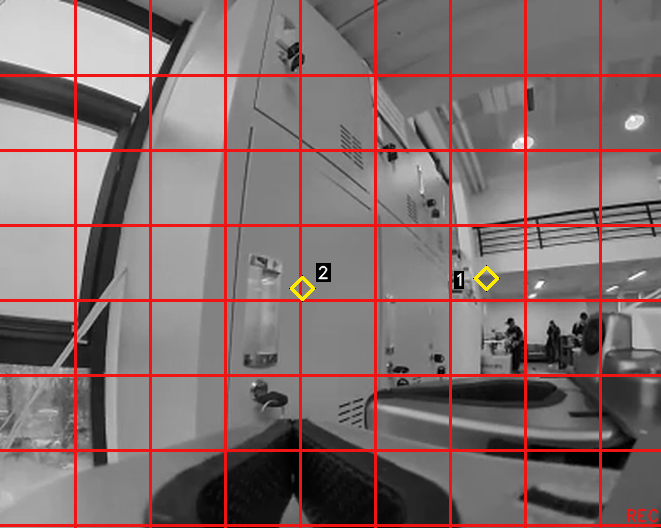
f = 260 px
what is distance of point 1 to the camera 613 cm or so.
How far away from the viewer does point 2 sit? The camera is 29 cm from point 2.
